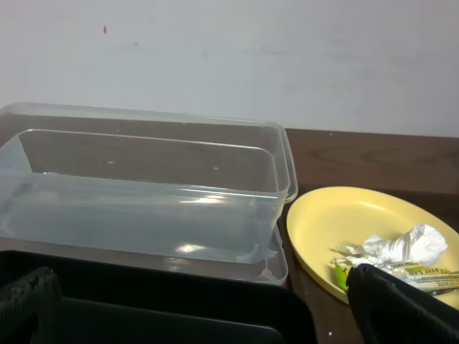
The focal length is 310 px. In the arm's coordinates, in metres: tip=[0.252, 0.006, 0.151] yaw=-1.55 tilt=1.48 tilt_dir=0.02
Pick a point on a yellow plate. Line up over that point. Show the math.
Yellow plate: at (337, 215)
Where the gripper would land: below the image
Gap right in the image ≈ 0.173 m
Gap up in the image ≈ 0.231 m
Image right, in the arm's axes = (cos(yaw), sin(yaw)) = (cos(-1.55), sin(-1.55)) = (0.021, -1.000)
Image up, in the arm's axes = (-sin(yaw), cos(yaw)) = (1.000, 0.021)
Move = gap right × image right + gap up × image up = 0.173 × (0.021, -1.000) + 0.231 × (1.000, 0.021) = (0.235, -0.168) m
New position = tip + move = (0.252, 0.006) + (0.235, -0.168) = (0.487, -0.162) m
Distance to move = √(0.235² + (-0.168)²) = 0.289 m
Lined up before the move (within 0.02 m)? 0.289 ≥ 0.02, so no
